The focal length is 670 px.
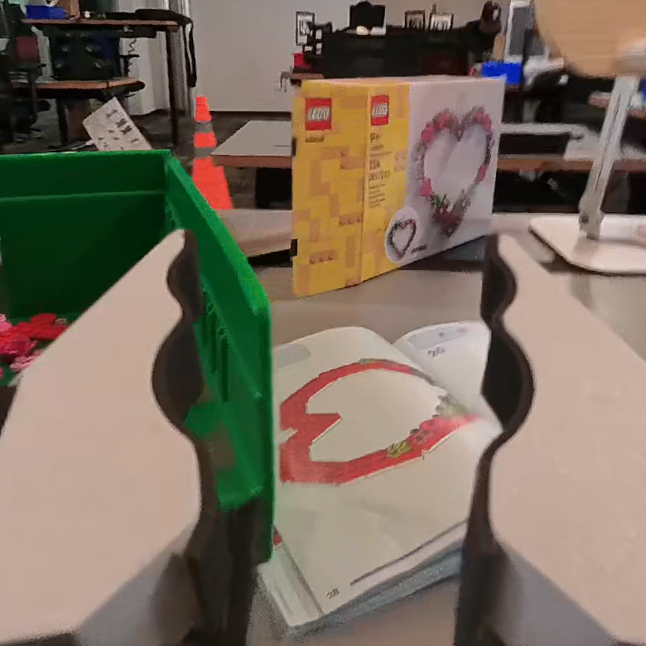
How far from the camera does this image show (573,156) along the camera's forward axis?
5.652 feet

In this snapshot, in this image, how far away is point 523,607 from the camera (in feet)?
0.23

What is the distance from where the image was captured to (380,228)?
49.4cm

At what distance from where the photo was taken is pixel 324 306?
1.479 feet

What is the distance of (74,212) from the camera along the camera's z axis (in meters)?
0.41

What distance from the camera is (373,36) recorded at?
2827 mm

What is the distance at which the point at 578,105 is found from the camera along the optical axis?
3171 mm
